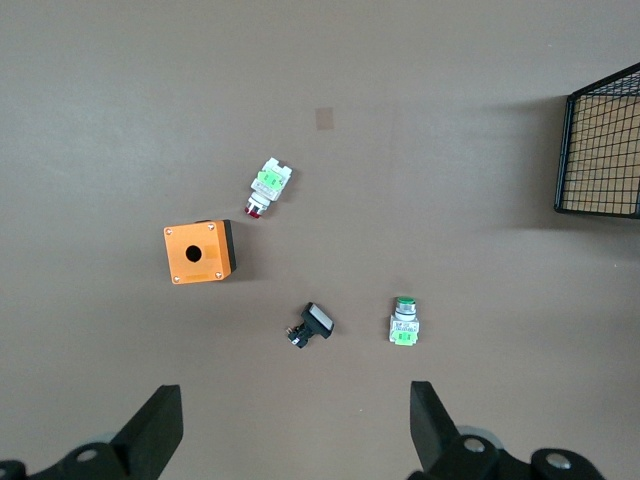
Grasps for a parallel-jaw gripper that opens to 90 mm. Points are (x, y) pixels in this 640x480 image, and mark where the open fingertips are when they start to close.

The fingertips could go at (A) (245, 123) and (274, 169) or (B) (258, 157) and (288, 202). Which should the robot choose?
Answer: B

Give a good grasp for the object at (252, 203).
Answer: [[250, 179], [286, 200]]

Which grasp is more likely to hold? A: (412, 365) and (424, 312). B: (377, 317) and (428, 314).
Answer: B

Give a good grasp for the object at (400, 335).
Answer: [[383, 317], [423, 320]]

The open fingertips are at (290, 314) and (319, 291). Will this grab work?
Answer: No

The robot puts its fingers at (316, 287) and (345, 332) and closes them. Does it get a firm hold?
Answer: No

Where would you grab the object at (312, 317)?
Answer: [[306, 328], [329, 308]]

